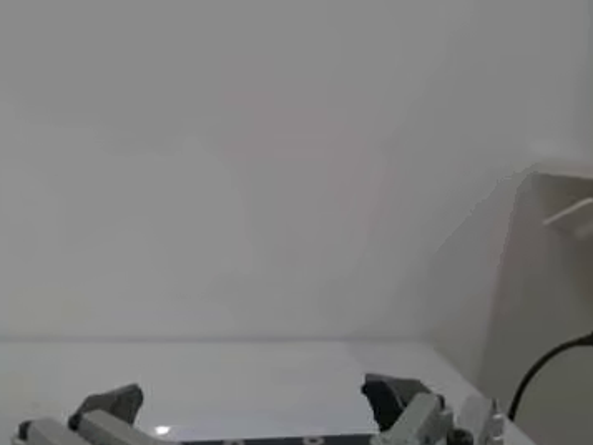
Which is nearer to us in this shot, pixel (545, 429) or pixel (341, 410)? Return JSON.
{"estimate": "pixel (341, 410)"}

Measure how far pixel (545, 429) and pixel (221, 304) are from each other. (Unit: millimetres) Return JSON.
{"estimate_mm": 423}

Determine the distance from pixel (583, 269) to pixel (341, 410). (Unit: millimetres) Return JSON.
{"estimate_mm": 339}

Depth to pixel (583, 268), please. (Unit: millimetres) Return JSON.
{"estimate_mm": 646}

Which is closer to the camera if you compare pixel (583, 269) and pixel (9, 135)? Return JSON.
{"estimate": "pixel (9, 135)"}

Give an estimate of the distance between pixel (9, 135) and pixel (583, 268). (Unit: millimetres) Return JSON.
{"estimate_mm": 646}

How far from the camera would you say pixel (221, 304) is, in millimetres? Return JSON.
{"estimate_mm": 638}

